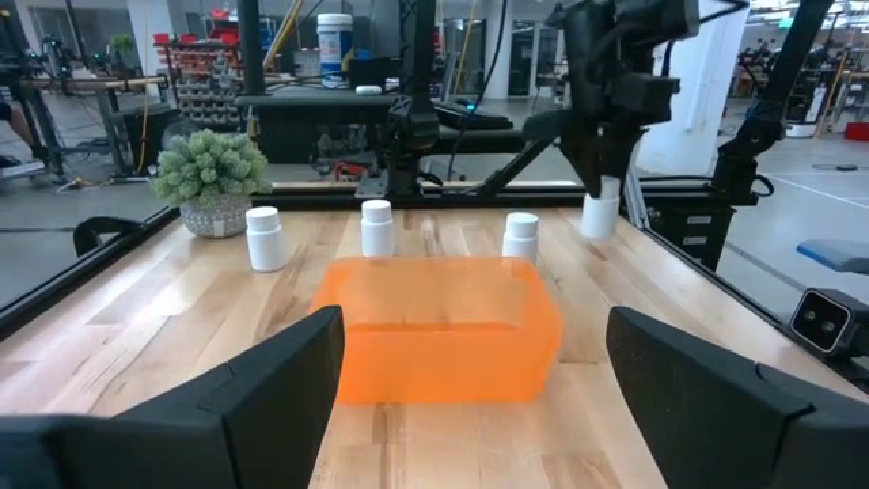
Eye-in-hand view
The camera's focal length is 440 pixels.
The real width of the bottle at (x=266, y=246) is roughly 4.2 cm.
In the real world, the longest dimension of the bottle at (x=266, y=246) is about 8.2 cm.
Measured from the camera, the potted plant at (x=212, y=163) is 60.4 cm away.
